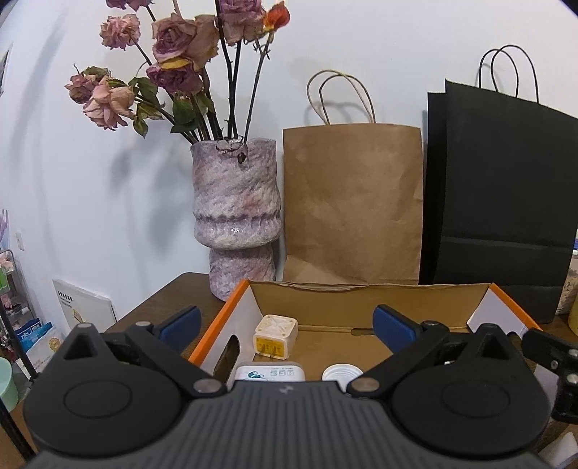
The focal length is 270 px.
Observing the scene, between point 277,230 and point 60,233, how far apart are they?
810 millimetres

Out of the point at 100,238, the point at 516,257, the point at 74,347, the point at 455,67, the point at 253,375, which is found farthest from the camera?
the point at 100,238

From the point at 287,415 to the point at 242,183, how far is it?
31.4 cm

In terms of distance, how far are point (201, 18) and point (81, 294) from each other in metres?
0.90

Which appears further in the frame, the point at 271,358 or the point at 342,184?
the point at 342,184

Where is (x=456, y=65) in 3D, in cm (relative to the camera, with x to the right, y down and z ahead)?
(27.6, -28.8, 30.7)

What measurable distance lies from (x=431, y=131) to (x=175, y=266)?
0.55 meters

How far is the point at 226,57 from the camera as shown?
0.25 metres

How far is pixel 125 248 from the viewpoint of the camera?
1.942 ft

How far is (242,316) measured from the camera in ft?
0.94

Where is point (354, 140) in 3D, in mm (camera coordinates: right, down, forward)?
(91, -138, 346)

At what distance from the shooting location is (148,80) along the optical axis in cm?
32.5

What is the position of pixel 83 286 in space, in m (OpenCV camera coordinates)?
(-0.685, 0.153, 0.707)

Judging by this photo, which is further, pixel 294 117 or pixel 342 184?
pixel 294 117

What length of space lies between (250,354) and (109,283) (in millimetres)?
608

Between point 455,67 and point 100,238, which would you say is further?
point 100,238

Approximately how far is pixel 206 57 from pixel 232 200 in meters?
0.18

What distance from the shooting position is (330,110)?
390 mm

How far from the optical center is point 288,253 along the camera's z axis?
42.5cm

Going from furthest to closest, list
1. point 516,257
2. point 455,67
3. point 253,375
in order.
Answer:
point 455,67 → point 516,257 → point 253,375

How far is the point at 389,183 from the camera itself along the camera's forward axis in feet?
1.12

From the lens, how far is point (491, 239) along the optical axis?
0.28m

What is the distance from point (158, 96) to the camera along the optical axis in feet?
1.24
